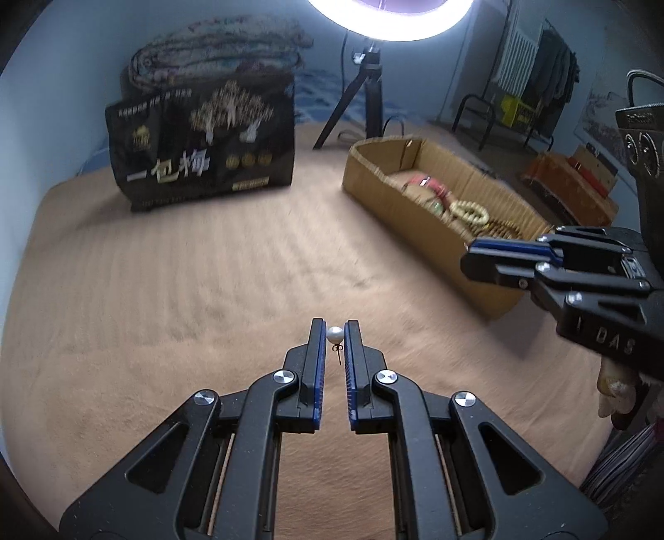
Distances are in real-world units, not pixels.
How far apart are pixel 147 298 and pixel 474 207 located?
1.362ft

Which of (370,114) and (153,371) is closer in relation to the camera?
(153,371)

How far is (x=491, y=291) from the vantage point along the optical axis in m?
0.21

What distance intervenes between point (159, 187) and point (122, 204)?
0.09 metres

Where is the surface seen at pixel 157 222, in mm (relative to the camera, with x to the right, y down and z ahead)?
(-209, -47, 250)

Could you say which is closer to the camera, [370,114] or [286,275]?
[286,275]

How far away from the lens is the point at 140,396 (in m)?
0.13

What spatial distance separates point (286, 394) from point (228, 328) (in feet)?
0.44

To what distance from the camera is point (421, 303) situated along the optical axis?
0.746 ft

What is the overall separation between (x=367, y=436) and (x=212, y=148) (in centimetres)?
31.8

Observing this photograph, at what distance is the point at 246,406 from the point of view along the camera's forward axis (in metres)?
0.06

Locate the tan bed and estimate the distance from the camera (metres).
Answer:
(187,291), 0.202 metres

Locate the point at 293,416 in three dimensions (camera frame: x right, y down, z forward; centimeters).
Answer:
(-1.2, 4.6, 6.6)

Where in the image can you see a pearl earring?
(334, 333)

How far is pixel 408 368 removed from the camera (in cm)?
18.6

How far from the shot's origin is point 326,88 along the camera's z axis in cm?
81.0

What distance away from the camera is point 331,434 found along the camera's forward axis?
5.81 inches

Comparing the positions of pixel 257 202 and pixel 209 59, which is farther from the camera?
pixel 209 59

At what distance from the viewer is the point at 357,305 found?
0.717 ft
